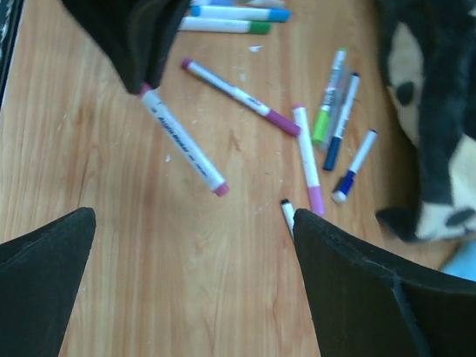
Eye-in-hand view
Question: I'd like the distance from the camera to the green cap near (258, 28). Tell me briefly.
Answer: That's 37.1 cm.

Question: From the jaws, how far left or right is the green cap near (258, 28)? Tell me briefly.
Answer: Roughly 6.3 cm right.

Question: How far to the side of the end effector does the pink cap near (221, 191) lie? Tell me briefly.
Answer: Should be 1.7 cm right.

